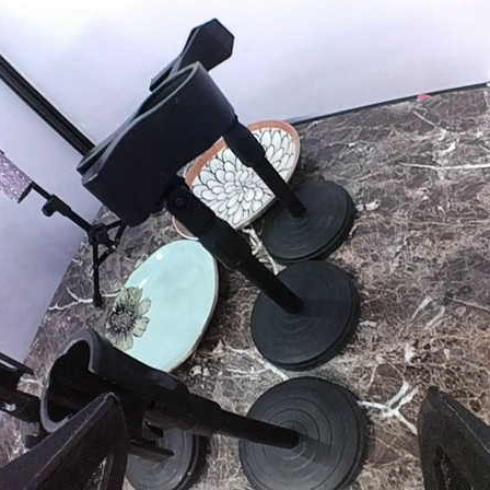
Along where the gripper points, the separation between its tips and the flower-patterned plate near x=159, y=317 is 30 centimeters.
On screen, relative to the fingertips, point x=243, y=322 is higher.
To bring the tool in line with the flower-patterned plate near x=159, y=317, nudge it left.
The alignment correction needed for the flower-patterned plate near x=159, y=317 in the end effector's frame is 14 centimeters left and 21 centimeters down.
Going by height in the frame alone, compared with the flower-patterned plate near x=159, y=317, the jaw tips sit lower.
